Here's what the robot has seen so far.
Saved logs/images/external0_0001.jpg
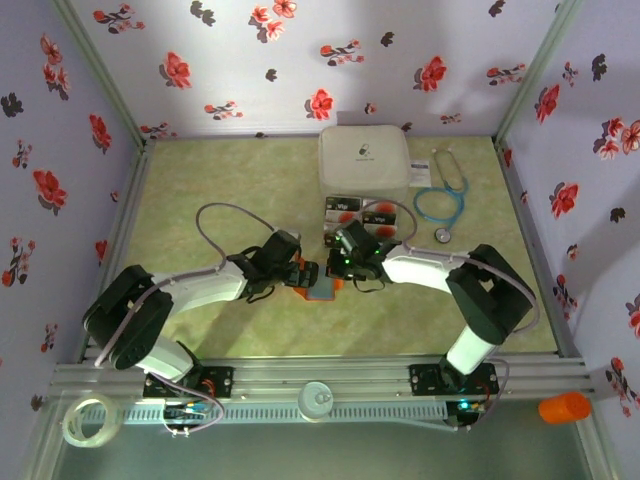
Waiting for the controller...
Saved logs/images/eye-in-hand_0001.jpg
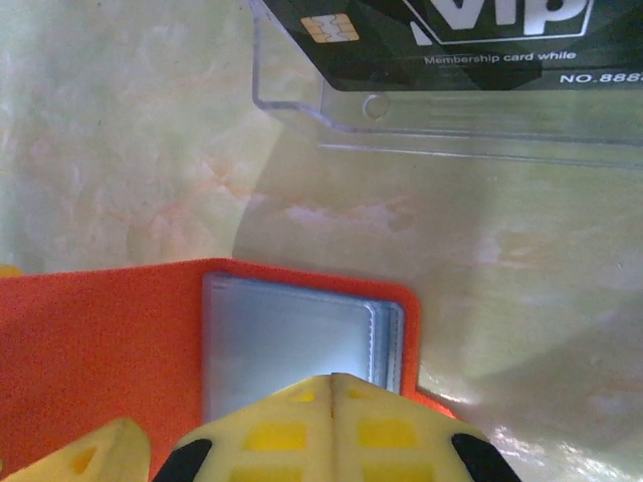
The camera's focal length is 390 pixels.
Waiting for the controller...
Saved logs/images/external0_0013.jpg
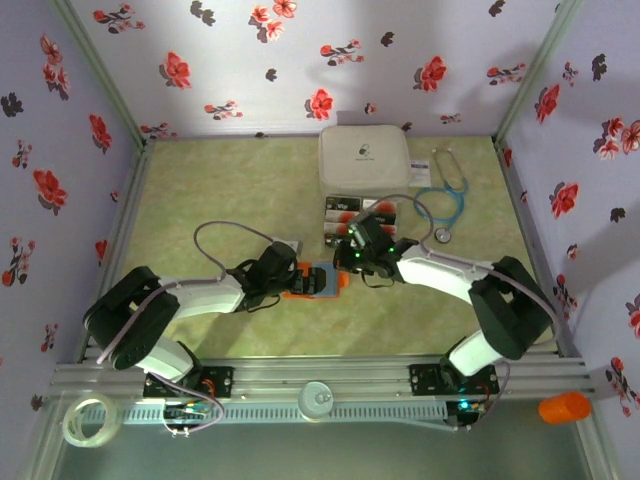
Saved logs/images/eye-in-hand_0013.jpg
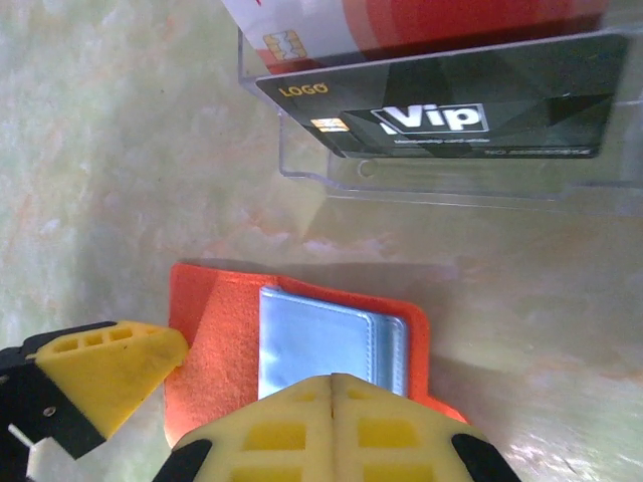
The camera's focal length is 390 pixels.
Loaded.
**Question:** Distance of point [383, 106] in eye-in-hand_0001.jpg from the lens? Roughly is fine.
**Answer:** 108 millimetres.

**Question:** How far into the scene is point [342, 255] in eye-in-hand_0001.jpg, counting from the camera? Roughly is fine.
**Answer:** 119 millimetres.

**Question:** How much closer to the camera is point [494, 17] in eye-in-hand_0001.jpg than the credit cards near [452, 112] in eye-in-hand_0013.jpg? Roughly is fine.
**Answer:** 33 millimetres.

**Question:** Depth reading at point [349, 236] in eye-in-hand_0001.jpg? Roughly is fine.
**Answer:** 117 millimetres.

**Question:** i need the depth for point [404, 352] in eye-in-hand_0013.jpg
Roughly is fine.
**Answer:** 134 millimetres.

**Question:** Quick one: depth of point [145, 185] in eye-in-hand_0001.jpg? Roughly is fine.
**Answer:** 158 millimetres.

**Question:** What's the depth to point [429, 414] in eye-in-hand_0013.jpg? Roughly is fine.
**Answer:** 71 millimetres.

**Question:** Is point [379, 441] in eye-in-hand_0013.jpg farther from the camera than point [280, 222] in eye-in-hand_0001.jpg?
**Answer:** No.

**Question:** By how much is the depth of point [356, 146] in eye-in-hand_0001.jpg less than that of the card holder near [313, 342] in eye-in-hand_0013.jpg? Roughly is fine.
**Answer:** 37 millimetres.

